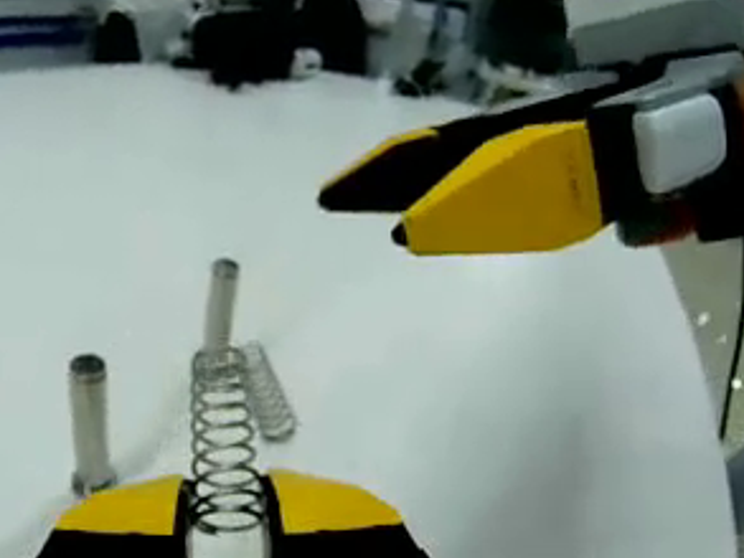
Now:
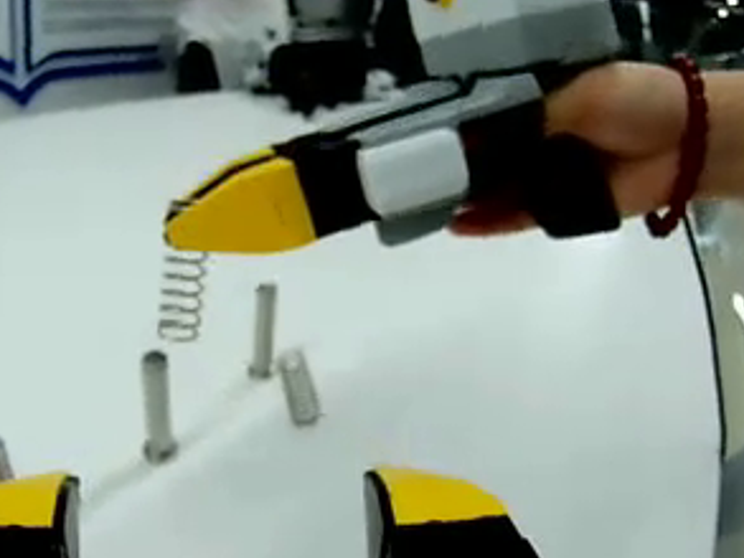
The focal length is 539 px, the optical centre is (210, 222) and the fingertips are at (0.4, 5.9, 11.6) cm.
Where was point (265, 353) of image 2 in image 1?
[219, 348]
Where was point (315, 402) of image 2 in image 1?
[287, 411]
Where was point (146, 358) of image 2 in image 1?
[75, 364]
